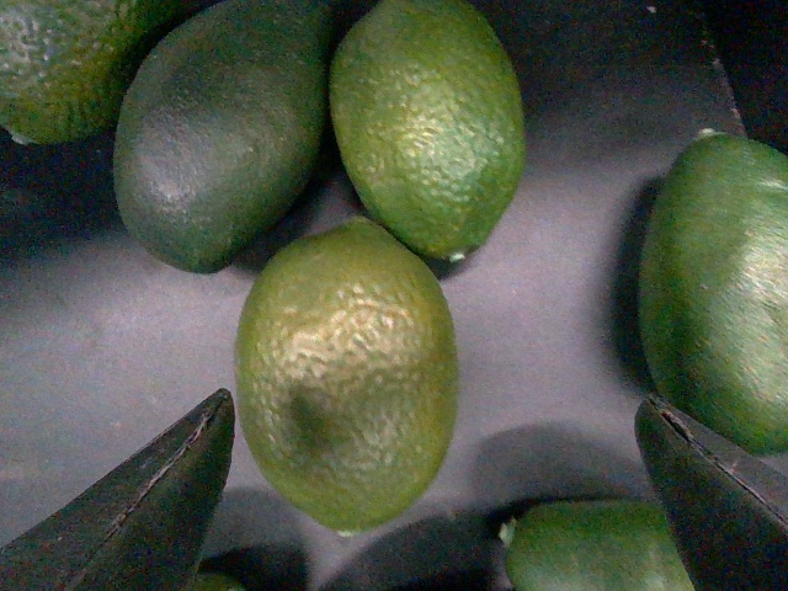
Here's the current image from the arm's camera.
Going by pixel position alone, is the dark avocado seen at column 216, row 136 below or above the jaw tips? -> above
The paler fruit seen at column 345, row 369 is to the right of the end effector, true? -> no
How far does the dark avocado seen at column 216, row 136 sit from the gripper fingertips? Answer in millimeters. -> 93 millimeters
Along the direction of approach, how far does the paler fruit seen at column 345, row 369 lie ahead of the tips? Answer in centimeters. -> 2.3 centimeters
